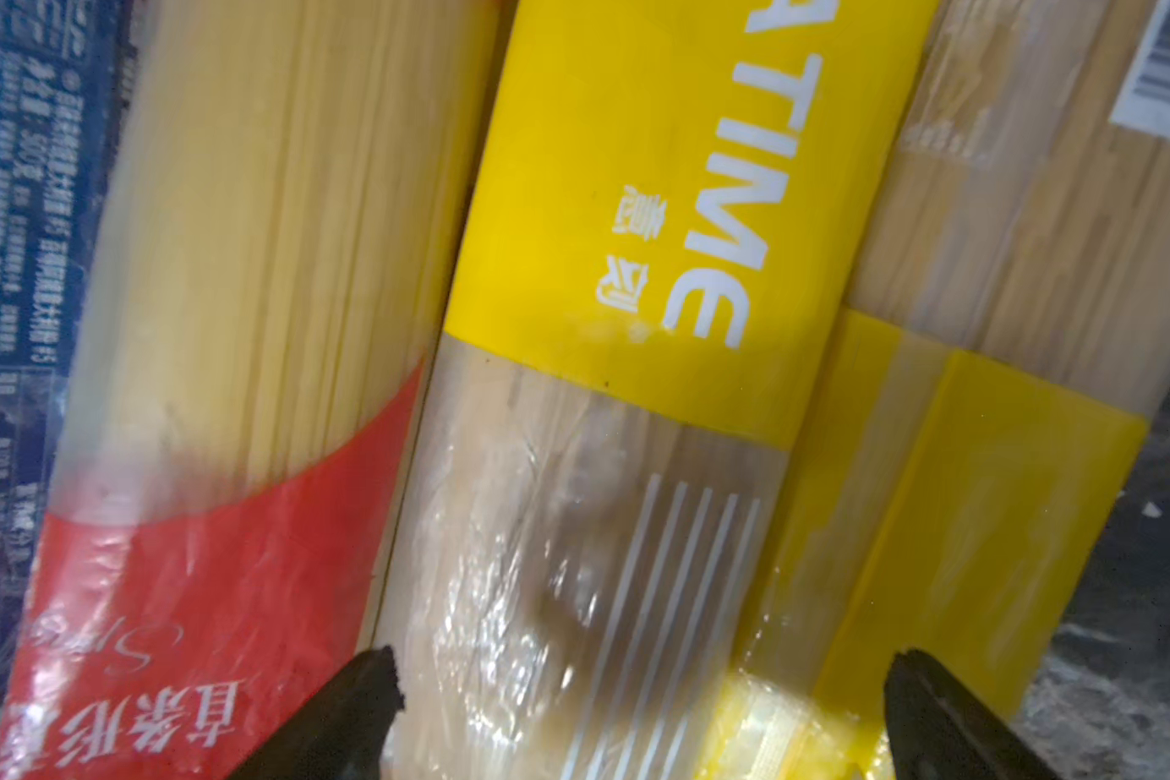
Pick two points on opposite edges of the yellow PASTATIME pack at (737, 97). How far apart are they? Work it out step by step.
True size ~ 8.0 cm
Edges: (515, 23), (888, 147)
Size in pixels = sqrt((888 - 515)**2 + (147 - 23)**2) = 393 px
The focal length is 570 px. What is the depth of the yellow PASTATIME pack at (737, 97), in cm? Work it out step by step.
Depth = focal length * true size / size in pixels = 570 * 8.0 / 393 = 11.6 cm
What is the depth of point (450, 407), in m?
0.123
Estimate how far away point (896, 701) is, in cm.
8.7
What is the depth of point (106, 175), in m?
0.123
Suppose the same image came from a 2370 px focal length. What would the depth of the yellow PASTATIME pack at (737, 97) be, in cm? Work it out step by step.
Depth = focal length * true size / size in pixels = 2370 * 8.0 / 393 = 48.2 cm
